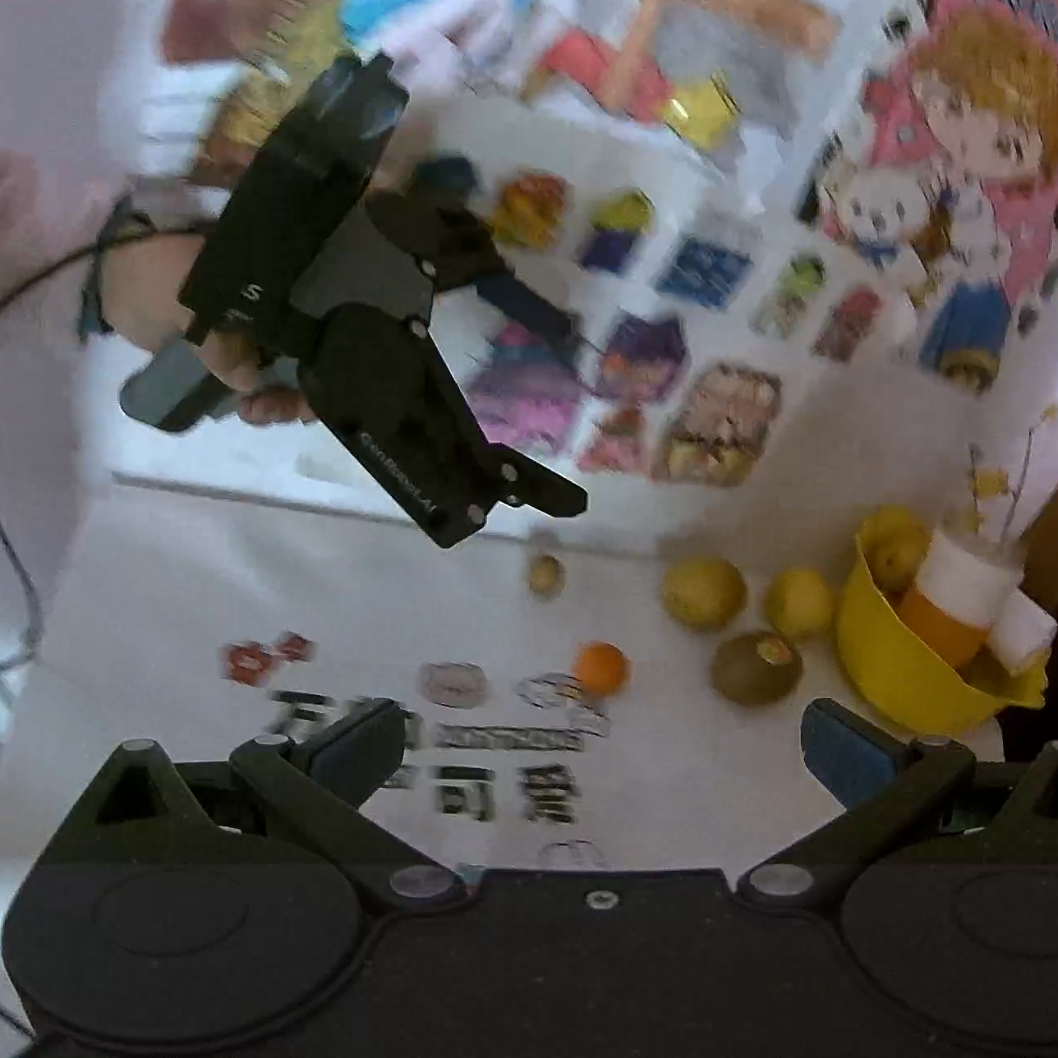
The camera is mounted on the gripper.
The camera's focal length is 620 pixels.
Given the small orange at <602, 670> and the brown kiwi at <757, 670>, the object that is smaller in reality is the small orange.
Carrying the small orange at <602, 670> to the lemon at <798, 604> means a horizontal move to the right in the frame.
If the robot picked up the small orange at <602, 670>, it would carry it to the yellow bowl at <894, 670> by moving it to the right in the frame.
